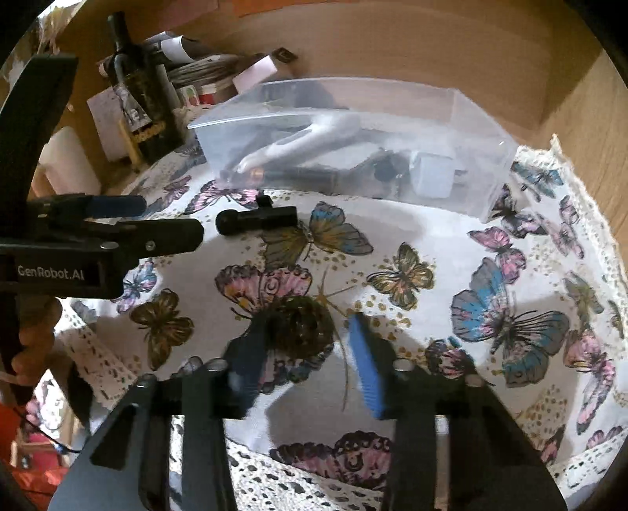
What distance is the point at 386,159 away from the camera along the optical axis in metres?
0.155

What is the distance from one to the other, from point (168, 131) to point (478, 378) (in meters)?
0.431

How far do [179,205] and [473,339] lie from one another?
0.261m

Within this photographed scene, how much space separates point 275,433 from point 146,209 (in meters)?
0.245

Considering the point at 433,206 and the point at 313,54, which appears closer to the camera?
the point at 433,206

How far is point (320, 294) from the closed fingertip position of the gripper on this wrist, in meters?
0.020

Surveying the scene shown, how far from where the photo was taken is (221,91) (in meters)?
0.281

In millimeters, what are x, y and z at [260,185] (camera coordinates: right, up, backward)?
(-42, 66, -205)

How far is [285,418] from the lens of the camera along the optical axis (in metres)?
0.094

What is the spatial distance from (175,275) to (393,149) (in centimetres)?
17.7

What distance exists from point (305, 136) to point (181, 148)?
0.237 m

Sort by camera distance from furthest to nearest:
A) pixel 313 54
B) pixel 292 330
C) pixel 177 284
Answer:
pixel 313 54, pixel 177 284, pixel 292 330

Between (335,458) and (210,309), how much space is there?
0.108 m

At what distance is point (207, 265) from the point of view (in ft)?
0.520

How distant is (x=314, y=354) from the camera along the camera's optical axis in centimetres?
11.4

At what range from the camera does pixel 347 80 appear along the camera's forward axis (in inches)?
9.04

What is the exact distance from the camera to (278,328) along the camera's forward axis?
11.7 cm

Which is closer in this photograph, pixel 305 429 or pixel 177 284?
pixel 305 429

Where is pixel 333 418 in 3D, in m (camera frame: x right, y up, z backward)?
(0.011, -0.072, -0.093)

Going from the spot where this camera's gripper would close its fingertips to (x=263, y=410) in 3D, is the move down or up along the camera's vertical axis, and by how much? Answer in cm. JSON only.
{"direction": "down", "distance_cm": 3.4}

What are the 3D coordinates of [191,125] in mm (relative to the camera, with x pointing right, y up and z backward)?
(-97, 112, -163)

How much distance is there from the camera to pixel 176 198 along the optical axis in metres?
0.218

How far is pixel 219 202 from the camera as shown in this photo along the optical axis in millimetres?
202

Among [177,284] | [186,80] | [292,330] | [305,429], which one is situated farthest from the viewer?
[186,80]

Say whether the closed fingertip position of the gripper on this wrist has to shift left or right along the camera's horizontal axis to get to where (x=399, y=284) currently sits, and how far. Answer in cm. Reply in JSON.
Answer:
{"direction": "right", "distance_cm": 5.3}

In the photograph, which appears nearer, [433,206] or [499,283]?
[499,283]

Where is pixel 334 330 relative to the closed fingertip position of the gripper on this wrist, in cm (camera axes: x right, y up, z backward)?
(1.3, 0.0, 0.8)
